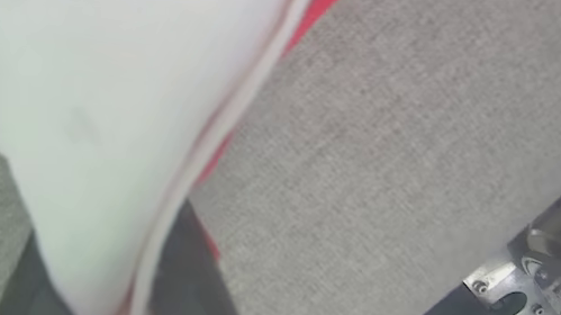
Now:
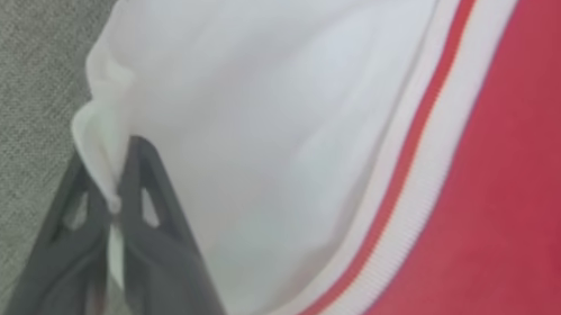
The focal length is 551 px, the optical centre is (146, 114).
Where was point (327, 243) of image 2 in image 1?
out of view
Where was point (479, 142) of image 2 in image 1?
out of view
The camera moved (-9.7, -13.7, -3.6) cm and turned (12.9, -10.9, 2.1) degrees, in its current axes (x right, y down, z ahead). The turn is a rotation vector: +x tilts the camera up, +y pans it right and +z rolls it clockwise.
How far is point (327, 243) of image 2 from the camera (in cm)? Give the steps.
Match in image 1: out of view, so can't triangulate
Estimated depth: about 14.5 cm
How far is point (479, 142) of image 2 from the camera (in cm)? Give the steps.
Match in image 1: out of view, so can't triangulate
Estimated depth: about 13.8 cm
